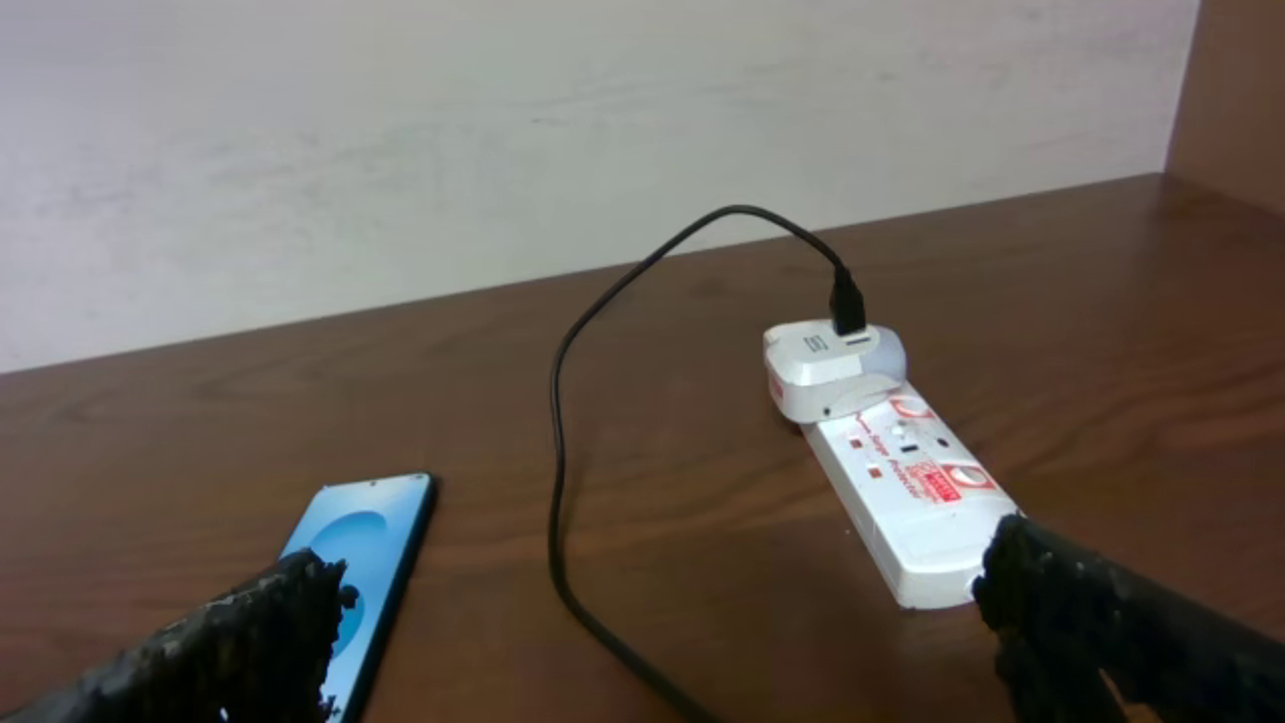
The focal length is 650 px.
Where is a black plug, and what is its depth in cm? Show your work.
Position in the image: (846, 294)
Edge pixels: (840, 267), (851, 332)
Apparent span = √((851 − 840)² + (332 − 267)²) = 66 px
Real span ≈ 3.6 cm
Depth = focal length × real span ÷ apparent span = 650 × 3.6 ÷ 66 = 35.5 cm
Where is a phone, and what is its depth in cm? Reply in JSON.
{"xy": [364, 523], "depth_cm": 34.2}
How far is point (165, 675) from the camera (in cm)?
6.5
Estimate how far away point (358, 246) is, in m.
0.584
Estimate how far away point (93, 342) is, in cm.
60.5
